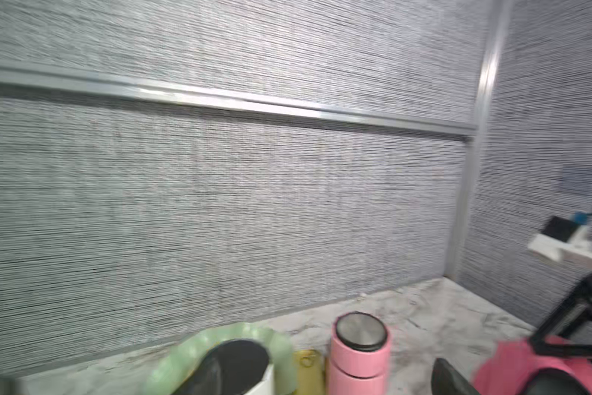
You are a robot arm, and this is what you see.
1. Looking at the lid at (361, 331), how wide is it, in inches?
That'd be about 2.0 in.
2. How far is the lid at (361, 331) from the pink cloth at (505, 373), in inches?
Roughly 6.1 in in a straight line.
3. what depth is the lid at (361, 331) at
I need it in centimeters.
Somewhere near 26.1 cm.
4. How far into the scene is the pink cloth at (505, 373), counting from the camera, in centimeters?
Roughly 26.1 cm from the viewpoint.
